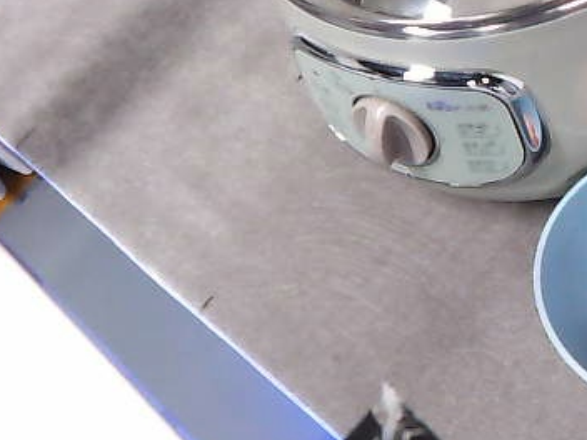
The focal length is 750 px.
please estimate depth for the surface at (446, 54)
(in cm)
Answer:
28.6cm.
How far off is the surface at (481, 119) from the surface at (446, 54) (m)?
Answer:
0.032m.
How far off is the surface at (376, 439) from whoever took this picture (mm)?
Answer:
112mm.
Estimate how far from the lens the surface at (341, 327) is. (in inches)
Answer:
15.3in.
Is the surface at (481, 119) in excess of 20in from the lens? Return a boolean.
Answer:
False
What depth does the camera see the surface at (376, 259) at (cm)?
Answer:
40.1cm.
